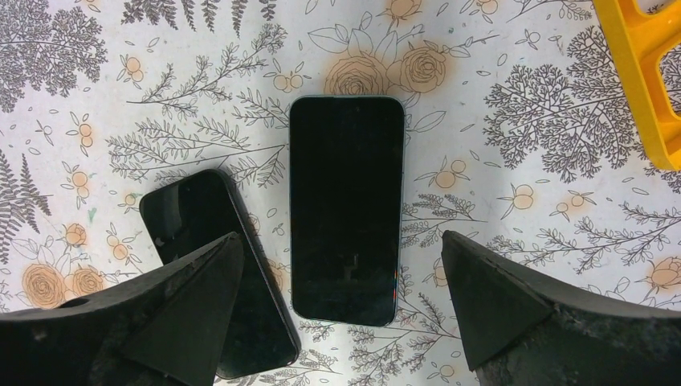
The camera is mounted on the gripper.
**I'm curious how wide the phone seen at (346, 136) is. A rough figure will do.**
My estimate is 7 cm.

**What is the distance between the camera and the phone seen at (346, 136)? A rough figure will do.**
The depth is 21 cm.

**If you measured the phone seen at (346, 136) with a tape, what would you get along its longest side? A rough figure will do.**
Roughly 14 cm.

